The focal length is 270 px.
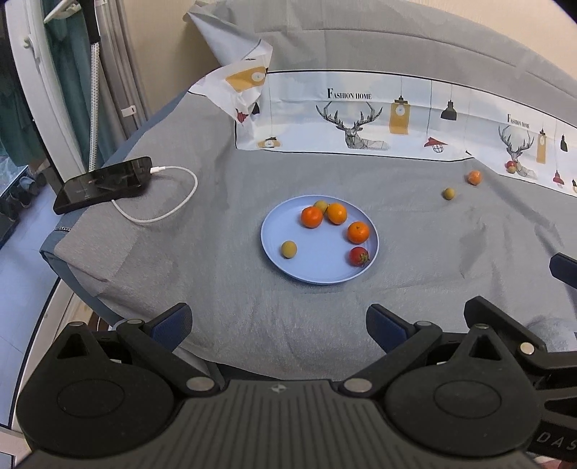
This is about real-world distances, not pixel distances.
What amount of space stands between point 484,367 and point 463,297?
0.383m

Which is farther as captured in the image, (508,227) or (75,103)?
(75,103)

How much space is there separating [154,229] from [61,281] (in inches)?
34.87

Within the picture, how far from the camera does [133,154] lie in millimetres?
363

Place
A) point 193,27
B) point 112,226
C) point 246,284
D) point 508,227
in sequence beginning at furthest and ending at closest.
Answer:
1. point 193,27
2. point 508,227
3. point 246,284
4. point 112,226

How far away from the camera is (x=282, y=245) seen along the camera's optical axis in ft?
1.394

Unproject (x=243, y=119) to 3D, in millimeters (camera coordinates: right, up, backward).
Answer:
(-99, 322, -654)

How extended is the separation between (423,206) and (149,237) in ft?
1.671

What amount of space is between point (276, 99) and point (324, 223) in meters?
0.431

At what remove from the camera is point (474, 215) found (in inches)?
18.94

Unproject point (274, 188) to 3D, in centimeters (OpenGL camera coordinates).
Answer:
(-1.4, 11.1, -55.3)

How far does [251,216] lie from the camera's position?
1.636ft

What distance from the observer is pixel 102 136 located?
695mm

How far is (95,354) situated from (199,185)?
383 millimetres

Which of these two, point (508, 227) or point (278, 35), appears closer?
point (508, 227)

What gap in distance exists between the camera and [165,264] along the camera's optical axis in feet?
1.051

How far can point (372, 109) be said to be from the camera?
0.668 meters

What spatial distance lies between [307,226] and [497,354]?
0.409 m

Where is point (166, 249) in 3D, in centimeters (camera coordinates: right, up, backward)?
(-15.1, -1.1, -32.9)

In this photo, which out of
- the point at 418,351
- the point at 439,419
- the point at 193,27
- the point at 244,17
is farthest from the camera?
the point at 193,27

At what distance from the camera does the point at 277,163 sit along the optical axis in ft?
2.007

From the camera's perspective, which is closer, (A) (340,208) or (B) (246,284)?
(B) (246,284)

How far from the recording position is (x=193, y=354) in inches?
12.36
